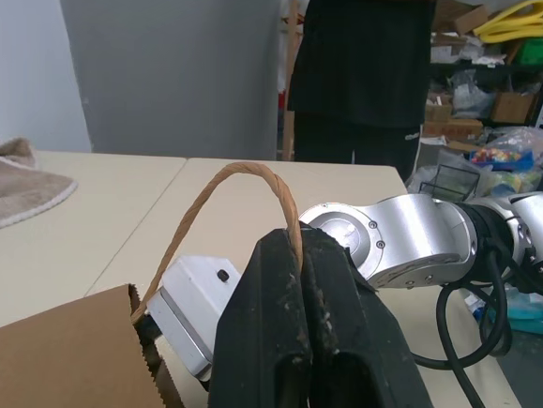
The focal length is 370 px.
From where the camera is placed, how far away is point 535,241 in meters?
0.267

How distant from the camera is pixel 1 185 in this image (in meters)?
0.574

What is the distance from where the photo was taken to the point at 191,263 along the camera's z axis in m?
0.152

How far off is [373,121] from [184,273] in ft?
2.692

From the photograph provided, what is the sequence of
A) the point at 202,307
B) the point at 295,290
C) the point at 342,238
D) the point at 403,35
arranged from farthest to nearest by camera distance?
1. the point at 403,35
2. the point at 342,238
3. the point at 202,307
4. the point at 295,290

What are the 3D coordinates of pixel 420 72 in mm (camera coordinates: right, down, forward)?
(352, -311, 881)

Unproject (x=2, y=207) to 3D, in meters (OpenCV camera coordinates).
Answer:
(-0.398, 0.006, 0.535)

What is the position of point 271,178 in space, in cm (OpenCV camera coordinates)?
(0.0, -0.7, 10.2)

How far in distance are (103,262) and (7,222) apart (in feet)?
0.662

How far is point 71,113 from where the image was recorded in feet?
2.888

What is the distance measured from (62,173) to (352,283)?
0.754 metres

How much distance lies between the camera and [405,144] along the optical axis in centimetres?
91.1

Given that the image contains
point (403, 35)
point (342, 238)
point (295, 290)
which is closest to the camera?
point (295, 290)

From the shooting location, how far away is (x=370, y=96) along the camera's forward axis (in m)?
0.879

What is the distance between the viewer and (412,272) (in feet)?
0.772

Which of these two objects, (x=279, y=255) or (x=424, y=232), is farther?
(x=424, y=232)

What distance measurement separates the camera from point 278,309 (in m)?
0.062

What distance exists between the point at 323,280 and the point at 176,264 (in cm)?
9.4

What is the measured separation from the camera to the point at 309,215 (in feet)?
0.786

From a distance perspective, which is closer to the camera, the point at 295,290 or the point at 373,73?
the point at 295,290

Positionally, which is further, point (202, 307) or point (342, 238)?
point (342, 238)

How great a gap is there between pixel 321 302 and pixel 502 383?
1.044 feet

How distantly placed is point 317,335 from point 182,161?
746mm
